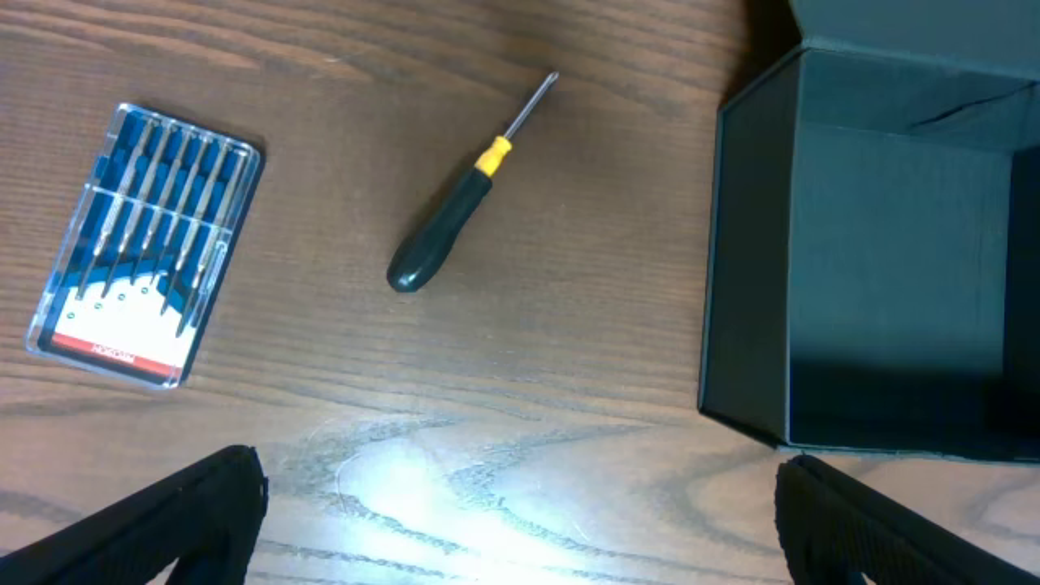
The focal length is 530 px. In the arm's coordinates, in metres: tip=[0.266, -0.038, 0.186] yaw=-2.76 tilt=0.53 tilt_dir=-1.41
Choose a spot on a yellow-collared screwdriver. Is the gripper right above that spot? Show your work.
Yellow-collared screwdriver: at (424, 249)
Going straight down, the gripper lands at: (474, 376)
Offset right in the image ≈ -0.027 m
Offset up in the image ≈ 0.067 m
Image right, in the arm's axes = (cos(yaw), sin(yaw)) = (cos(-2.76), sin(-2.76)) = (-0.928, -0.372)
Image up, in the arm's axes = (-sin(yaw), cos(yaw)) = (0.372, -0.928)
Move = offset right · image right + offset up · image up = -0.027 · (-0.928, -0.372) + 0.067 · (0.372, -0.928) = (0.050, -0.052) m
Goal = tip + move = (0.266, -0.038) + (0.050, -0.052) = (0.316, -0.090) m
Distance to move = √(0.050² + (-0.052)²) = 0.072 m
Lined up (within 0.02 m)? 0.072 ≥ 0.02, so no
